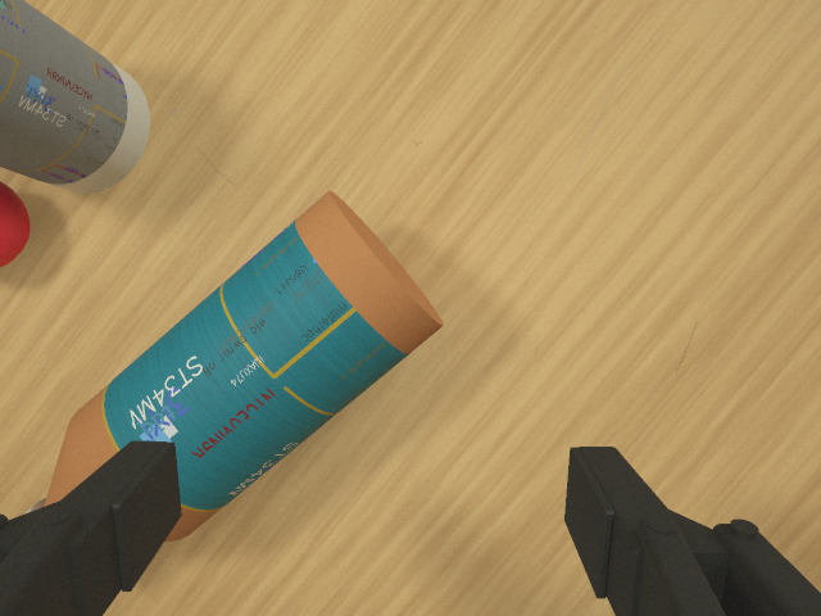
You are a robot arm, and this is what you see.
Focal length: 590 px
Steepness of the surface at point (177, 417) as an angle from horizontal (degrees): 8
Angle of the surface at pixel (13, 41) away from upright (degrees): 0
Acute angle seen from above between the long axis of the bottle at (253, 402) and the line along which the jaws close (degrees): 40
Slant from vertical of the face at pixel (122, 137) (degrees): 1
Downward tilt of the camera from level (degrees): 78
